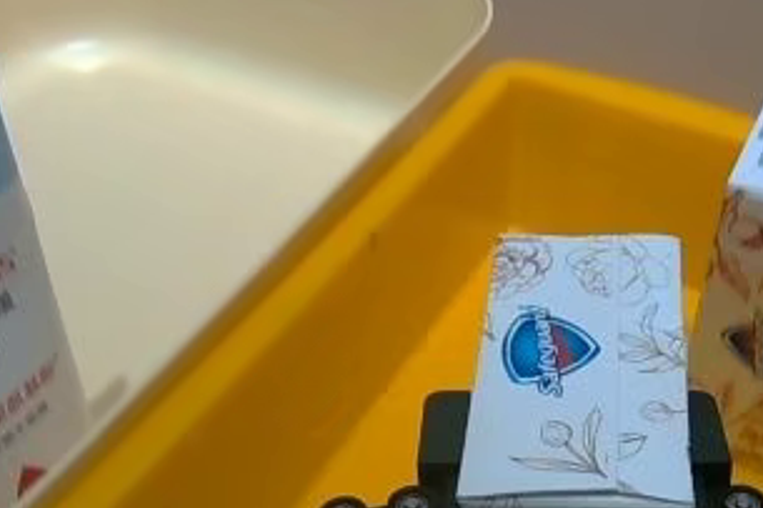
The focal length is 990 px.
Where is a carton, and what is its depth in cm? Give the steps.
Position in the image: (576, 451)
Opposite edges: (466, 438), (686, 427)
Size in pixels = sqrt((686 - 466)^2 + (438 - 427)^2) = 220 px
Real size ≈ 3.4 cm
Distance from the camera = focal length * real size / size in pixels = 990 * 3.4 / 220 = 15.3 cm
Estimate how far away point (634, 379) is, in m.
0.16
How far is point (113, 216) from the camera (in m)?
0.38
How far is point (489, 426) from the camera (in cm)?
15.4
